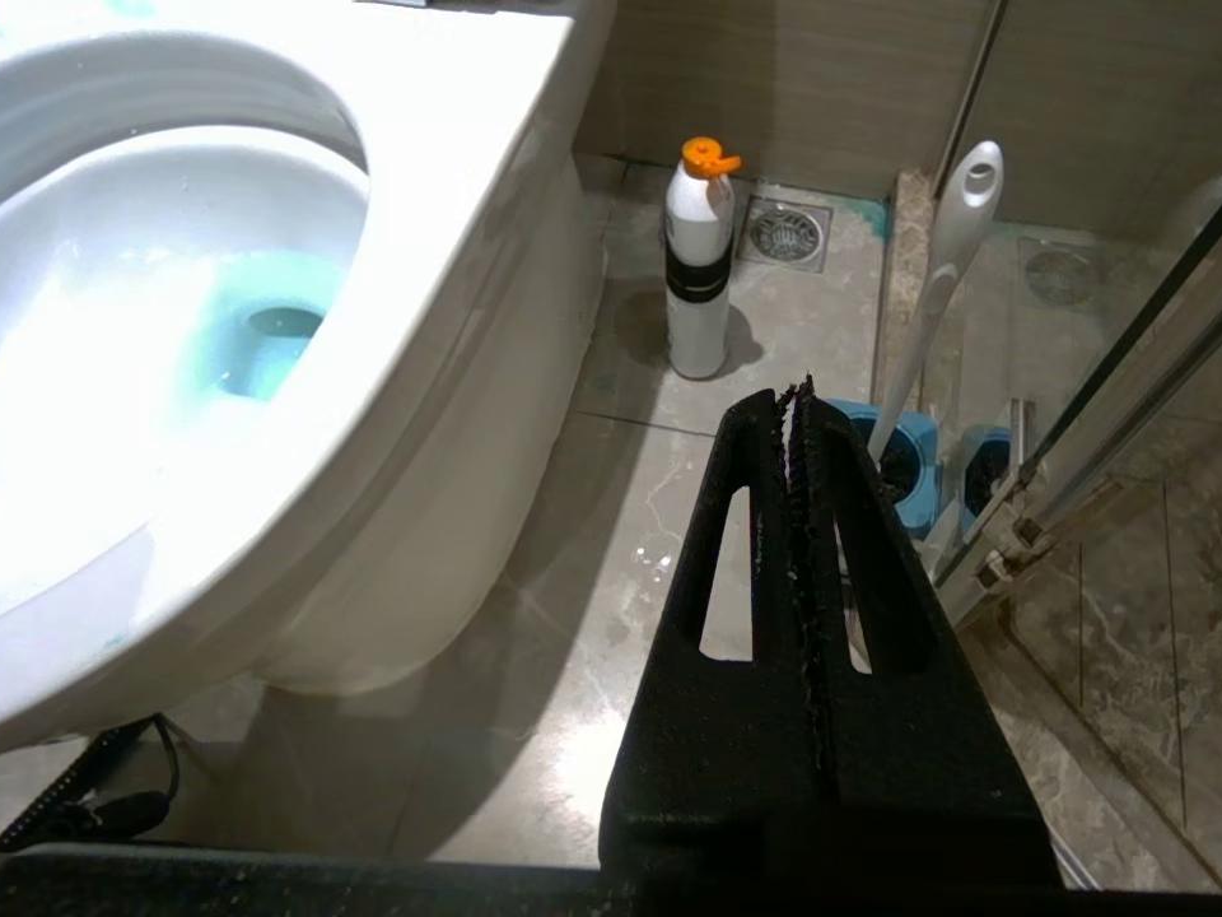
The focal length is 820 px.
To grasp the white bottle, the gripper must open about 5.7 cm.
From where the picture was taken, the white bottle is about 65.7 cm away.
